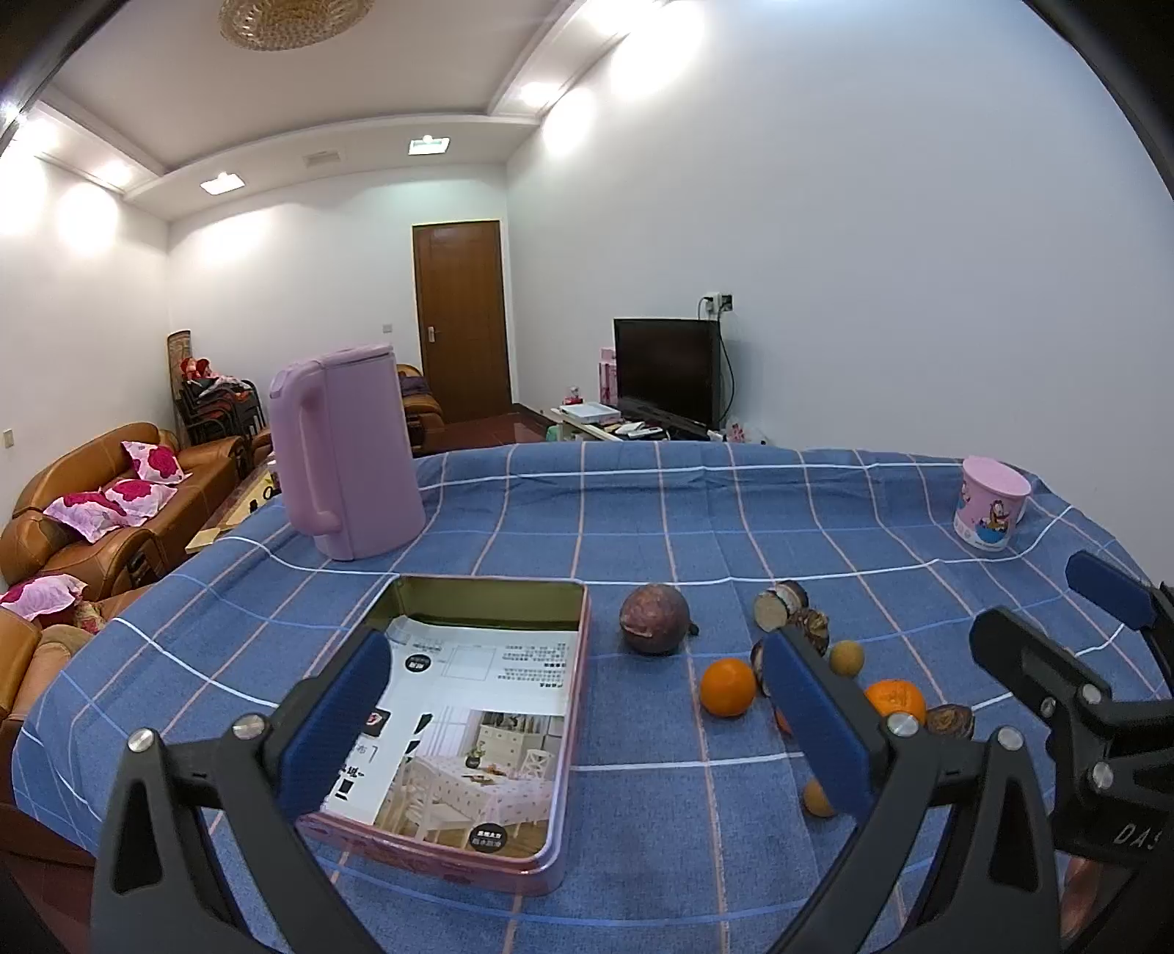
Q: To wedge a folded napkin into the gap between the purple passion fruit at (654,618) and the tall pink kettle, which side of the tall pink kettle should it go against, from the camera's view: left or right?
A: right
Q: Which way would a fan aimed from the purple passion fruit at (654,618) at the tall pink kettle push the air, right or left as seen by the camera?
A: left
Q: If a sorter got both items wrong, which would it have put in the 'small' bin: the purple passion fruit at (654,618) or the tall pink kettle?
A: the tall pink kettle
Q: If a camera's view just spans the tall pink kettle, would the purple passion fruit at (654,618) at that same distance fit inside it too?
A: yes
